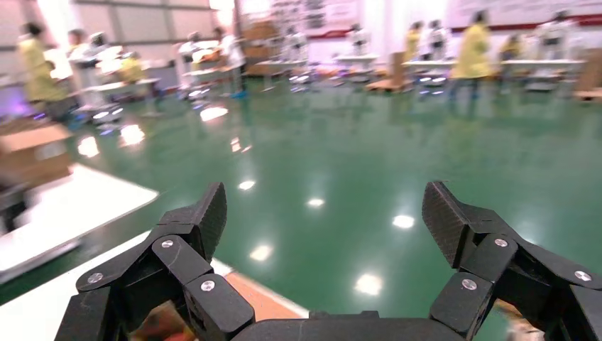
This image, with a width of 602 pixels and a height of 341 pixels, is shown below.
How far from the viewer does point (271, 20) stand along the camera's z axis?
747.5 cm

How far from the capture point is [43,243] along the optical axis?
1.072 m

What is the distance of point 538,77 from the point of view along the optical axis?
634.8 cm

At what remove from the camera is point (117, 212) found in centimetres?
126.7

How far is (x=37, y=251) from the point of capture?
1032mm

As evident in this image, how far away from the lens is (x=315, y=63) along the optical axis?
8025mm
